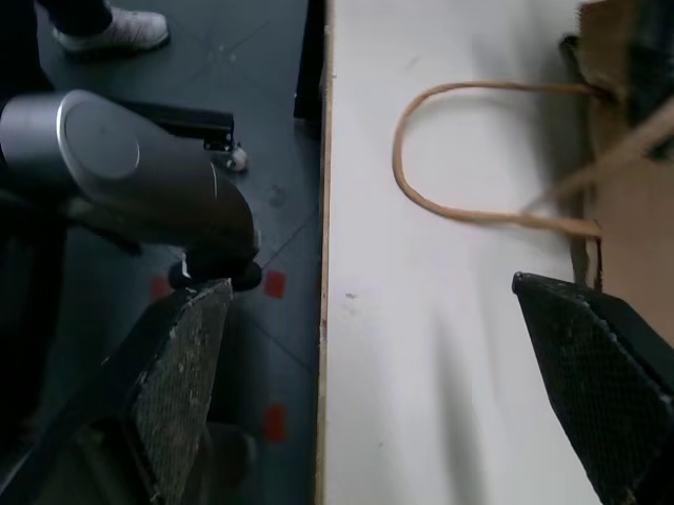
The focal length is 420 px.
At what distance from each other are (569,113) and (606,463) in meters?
0.195

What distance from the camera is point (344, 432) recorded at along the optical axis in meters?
0.146

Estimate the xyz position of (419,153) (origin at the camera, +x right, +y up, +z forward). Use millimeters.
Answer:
(40, 47, 189)

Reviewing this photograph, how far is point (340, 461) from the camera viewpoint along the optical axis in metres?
0.143

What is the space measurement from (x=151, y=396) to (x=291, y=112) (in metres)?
1.026

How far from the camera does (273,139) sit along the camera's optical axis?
0.985 m

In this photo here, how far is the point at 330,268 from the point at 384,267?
0.022 m

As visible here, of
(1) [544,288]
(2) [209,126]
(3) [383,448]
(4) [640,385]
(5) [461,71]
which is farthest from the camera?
(2) [209,126]

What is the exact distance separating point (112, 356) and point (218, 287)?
0.030 metres

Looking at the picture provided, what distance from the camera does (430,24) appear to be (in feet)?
0.708

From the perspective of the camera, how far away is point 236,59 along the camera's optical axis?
1035 mm

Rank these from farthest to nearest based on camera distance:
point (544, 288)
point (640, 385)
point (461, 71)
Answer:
1. point (461, 71)
2. point (544, 288)
3. point (640, 385)

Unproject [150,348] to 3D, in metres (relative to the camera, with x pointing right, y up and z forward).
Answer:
(-0.030, -0.015, 0.068)

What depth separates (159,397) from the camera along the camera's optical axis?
0.066 m

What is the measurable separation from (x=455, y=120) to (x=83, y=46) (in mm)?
1035

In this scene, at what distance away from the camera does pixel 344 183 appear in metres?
0.177

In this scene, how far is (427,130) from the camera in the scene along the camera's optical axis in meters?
0.194

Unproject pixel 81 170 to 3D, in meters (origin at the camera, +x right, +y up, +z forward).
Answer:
(-0.164, 0.055, 0.270)

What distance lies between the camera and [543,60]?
0.728 ft

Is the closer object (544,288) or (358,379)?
(544,288)

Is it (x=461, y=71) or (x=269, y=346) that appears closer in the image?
(x=461, y=71)

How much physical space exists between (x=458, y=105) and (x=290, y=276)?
0.734 meters

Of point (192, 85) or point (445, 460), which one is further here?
point (192, 85)
